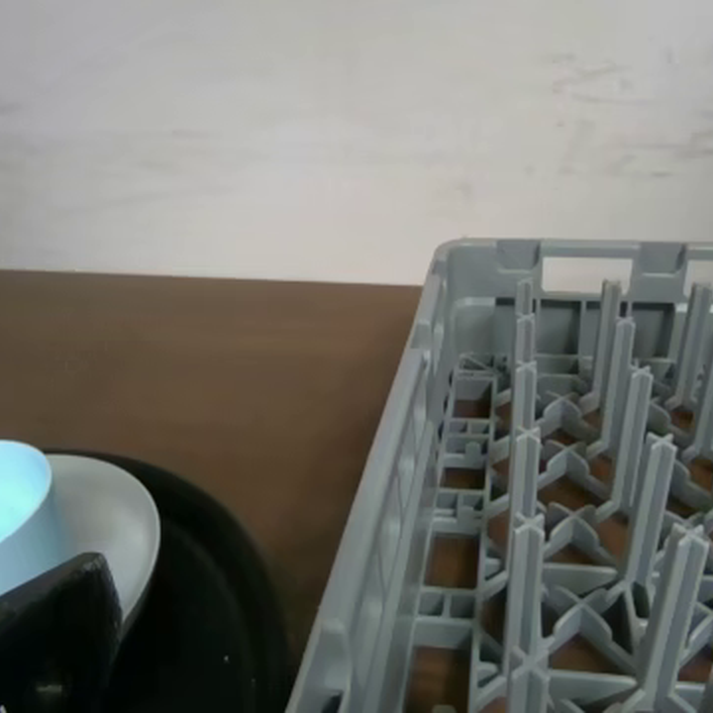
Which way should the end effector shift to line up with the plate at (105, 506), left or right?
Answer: left
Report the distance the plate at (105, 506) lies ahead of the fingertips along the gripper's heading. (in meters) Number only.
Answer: 0.214
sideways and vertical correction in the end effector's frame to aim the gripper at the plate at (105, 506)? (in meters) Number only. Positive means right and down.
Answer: [-0.175, 0.152]
